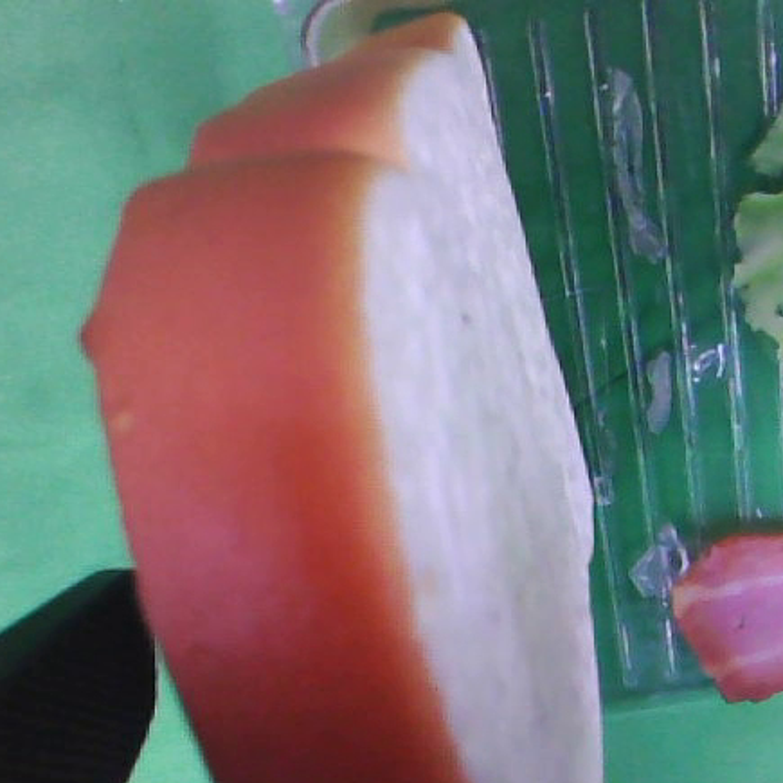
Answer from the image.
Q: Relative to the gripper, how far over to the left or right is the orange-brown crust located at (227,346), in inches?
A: 0.7 left
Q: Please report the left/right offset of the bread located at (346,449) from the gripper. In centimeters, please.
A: 1.1 left
